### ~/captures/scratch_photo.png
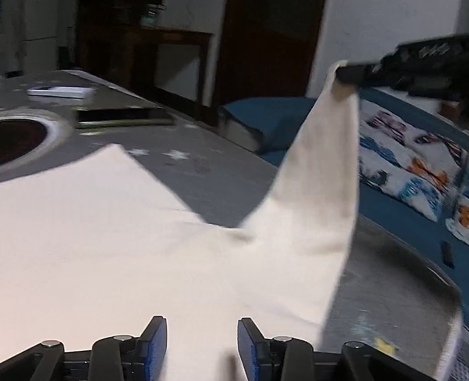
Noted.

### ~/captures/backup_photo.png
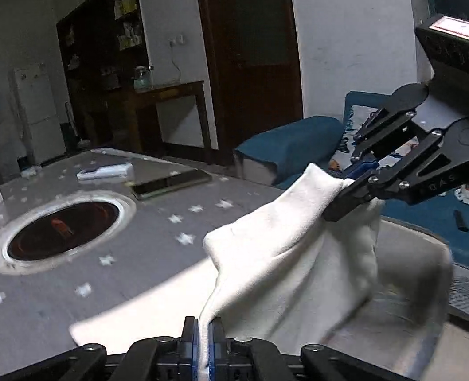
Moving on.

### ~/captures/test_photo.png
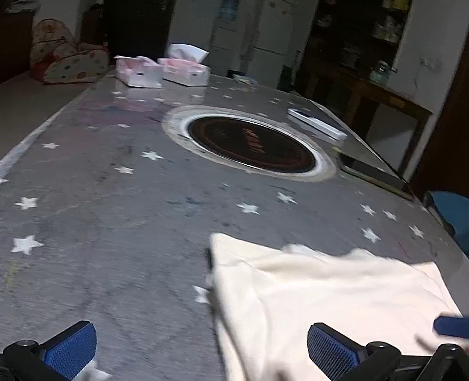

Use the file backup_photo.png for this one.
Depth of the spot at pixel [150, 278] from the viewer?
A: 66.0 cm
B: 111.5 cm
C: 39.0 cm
C: 39.0 cm

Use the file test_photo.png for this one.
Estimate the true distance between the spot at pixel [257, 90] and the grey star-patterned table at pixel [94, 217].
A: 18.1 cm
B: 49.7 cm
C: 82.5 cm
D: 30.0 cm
C: 82.5 cm

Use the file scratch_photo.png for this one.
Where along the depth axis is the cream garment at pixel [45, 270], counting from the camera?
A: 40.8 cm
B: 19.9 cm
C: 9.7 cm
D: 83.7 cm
B: 19.9 cm

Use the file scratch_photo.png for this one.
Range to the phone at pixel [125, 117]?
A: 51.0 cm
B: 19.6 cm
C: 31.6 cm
A: 51.0 cm

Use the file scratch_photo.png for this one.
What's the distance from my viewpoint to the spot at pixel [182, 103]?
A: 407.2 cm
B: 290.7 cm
B: 290.7 cm

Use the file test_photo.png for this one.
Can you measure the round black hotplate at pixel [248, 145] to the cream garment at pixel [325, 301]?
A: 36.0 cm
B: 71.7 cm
A: 36.0 cm

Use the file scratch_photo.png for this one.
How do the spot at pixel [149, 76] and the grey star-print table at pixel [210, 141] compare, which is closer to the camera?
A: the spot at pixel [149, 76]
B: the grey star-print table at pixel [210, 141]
B: the grey star-print table at pixel [210, 141]

